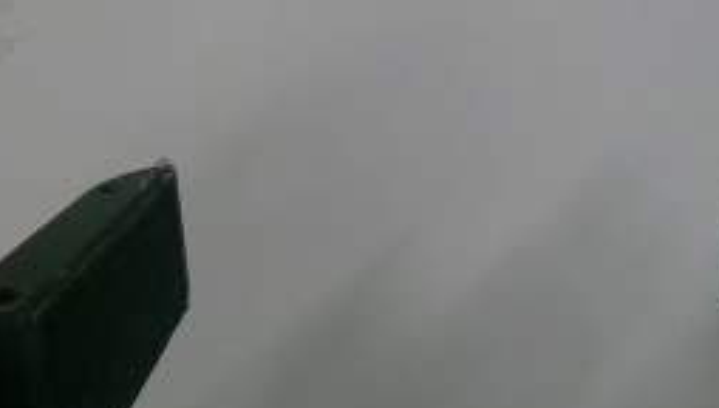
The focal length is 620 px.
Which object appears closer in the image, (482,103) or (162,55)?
(482,103)

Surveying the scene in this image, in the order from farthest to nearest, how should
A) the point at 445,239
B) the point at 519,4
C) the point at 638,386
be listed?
the point at 519,4 → the point at 445,239 → the point at 638,386

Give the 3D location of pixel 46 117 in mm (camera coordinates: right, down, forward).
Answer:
(-89, -25, 178)

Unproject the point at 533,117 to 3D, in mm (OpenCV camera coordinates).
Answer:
(42, -21, 146)

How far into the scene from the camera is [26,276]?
0.07m

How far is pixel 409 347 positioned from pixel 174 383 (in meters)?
0.05

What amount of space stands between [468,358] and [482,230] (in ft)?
0.09

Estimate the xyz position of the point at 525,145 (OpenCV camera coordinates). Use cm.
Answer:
(3.9, -1.4, 14.4)

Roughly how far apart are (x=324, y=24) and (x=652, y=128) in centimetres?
9.2

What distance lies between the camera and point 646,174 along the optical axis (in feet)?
0.44

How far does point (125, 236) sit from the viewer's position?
82mm

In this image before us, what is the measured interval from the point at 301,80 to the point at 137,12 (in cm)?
6.5

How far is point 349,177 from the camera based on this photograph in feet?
0.49

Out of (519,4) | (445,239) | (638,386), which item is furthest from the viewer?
(519,4)

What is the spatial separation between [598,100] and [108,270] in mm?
116

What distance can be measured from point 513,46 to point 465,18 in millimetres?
17

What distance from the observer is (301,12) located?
17.7cm

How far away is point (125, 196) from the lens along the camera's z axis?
0.286ft

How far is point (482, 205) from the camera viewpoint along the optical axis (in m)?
0.14

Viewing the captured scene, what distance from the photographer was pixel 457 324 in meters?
0.13

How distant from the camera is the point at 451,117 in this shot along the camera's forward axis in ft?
0.50

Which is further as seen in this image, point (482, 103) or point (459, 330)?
point (482, 103)

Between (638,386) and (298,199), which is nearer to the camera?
(638,386)
